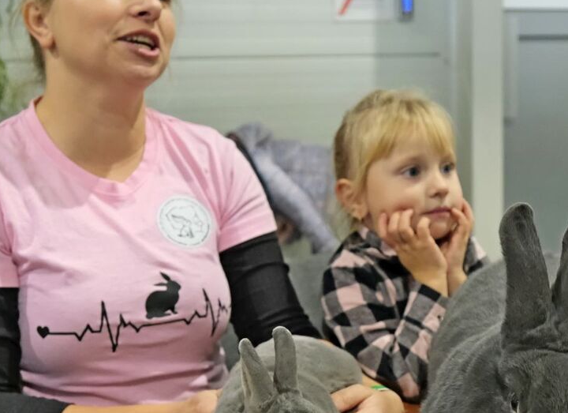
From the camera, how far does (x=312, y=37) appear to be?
280 cm

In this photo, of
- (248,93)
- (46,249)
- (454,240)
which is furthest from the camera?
(248,93)

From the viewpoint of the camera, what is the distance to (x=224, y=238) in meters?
1.39

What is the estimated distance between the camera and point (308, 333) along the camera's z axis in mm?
1347

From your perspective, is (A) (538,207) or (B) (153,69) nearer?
(B) (153,69)

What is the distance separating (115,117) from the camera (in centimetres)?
130

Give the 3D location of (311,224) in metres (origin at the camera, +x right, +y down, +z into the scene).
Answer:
(0.08, 0.05, 2.25)

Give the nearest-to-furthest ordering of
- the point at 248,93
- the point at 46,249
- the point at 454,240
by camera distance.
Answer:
the point at 46,249 < the point at 454,240 < the point at 248,93

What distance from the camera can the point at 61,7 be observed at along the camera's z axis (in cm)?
124

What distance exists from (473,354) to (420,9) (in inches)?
89.7

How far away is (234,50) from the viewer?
2.74 m

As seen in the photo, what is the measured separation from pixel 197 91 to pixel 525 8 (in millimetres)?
1384

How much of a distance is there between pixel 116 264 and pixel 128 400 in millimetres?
219

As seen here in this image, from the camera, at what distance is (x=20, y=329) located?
1195 millimetres

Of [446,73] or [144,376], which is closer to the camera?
[144,376]

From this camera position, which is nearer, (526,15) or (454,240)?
(454,240)

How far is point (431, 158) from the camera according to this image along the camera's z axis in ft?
4.80

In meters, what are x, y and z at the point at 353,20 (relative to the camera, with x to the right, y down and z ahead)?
(0.25, -0.67, 2.83)

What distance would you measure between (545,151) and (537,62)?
0.37 m

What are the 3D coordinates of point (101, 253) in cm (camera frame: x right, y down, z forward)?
(-28, 7, 121)

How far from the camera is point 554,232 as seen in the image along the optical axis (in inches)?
126

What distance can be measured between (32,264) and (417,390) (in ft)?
2.09

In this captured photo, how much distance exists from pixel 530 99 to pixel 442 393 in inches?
102
